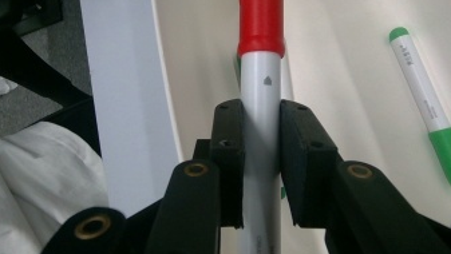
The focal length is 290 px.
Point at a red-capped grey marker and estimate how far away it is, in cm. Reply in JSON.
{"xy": [260, 42], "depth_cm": 9.5}
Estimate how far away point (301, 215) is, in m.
0.076
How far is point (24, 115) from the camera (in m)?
1.155
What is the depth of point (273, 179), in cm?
9.1
